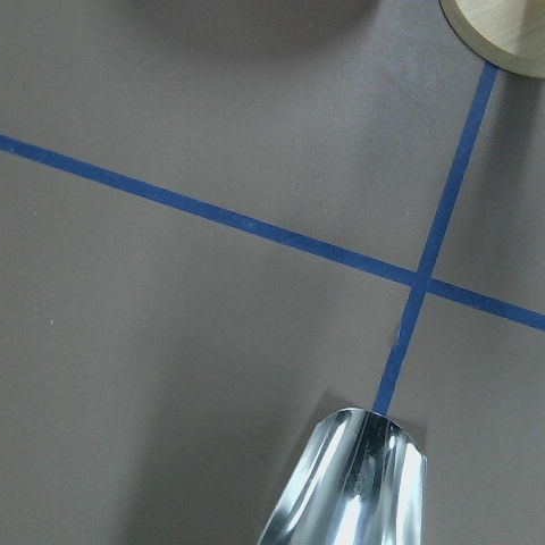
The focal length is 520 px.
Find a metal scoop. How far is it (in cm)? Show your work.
Pixel: (353, 493)
Opposite edges: (291, 476), (424, 476)
Apparent size = 424 - 291 = 133 px
True size ~ 8.1 cm
Distance from the camera = focal length * true size / apparent size = 520 * 8.1 / 133 = 31.7 cm
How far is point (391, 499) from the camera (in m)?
0.312
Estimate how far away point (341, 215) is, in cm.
34.8
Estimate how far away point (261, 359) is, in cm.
33.9
